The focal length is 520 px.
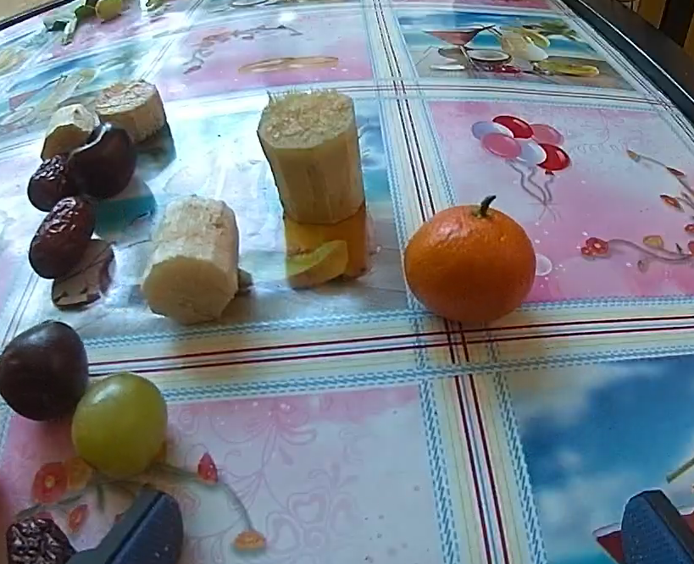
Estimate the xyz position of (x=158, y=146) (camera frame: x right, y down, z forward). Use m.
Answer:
(-0.082, -0.060, 0.211)

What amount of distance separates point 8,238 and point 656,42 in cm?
38.8

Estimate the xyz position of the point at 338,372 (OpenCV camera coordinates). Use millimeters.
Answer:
(-2, 22, 128)

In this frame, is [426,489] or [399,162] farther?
[399,162]

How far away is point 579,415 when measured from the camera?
0.114 m

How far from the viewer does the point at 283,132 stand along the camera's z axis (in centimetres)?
15.0

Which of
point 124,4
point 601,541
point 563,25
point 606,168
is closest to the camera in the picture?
point 601,541

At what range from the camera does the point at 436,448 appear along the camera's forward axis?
4.42 inches

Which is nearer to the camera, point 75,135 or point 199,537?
point 199,537

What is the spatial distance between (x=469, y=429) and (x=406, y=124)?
0.450ft

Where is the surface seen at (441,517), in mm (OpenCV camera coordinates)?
(19, 49, 101)

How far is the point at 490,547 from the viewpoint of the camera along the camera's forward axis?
9.5 centimetres

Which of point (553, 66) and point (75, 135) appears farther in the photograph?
point (553, 66)

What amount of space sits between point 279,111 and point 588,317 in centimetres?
11.0

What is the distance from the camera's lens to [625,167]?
185 millimetres

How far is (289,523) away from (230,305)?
0.216 ft

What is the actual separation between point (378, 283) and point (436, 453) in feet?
0.176

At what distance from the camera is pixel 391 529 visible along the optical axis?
0.100 m

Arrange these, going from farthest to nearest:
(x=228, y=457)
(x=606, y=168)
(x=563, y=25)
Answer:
(x=563, y=25) > (x=606, y=168) > (x=228, y=457)

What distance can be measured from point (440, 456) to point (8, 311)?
0.148 meters

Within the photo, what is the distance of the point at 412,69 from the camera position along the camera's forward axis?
0.246 metres

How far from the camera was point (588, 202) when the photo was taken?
0.554 feet

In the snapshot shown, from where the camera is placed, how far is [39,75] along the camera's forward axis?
0.312 meters
